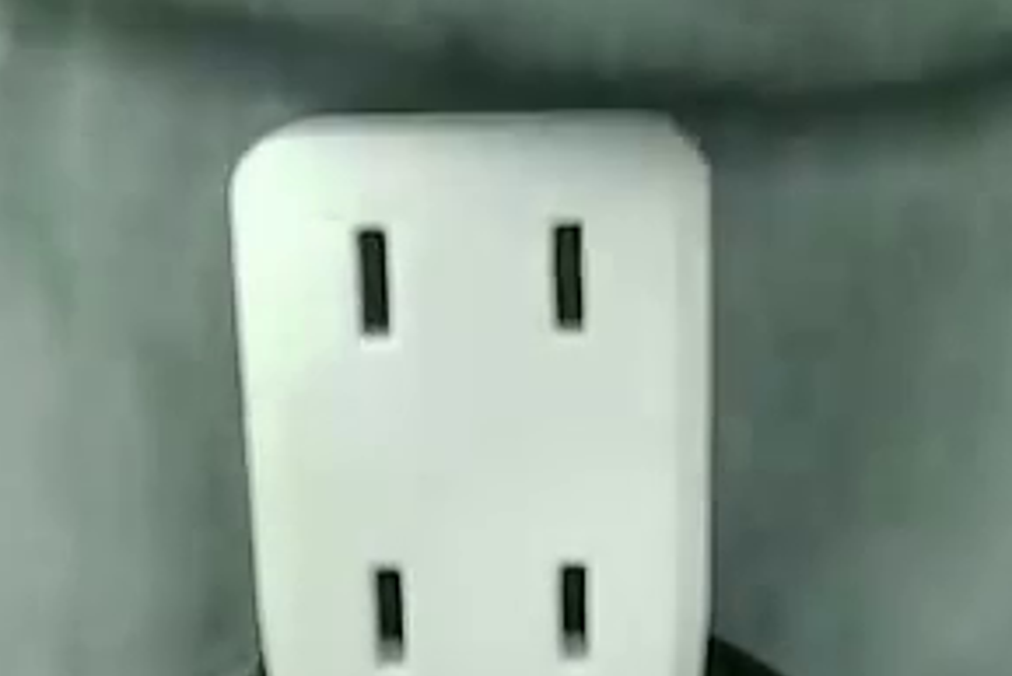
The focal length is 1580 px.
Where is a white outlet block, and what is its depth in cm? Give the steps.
Pixel: (474, 471)
Endpoints: (249, 500), (707, 489)
Span in pixels = √((707 − 249)² + (500 − 489)²) = 458 px
Real span ≈ 3.0 cm
Depth = focal length × real span ÷ span in pixels = 1580 × 3.0 ÷ 458 = 10.3 cm
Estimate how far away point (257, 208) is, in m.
0.097
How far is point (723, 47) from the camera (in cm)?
11.7
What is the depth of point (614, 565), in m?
0.103
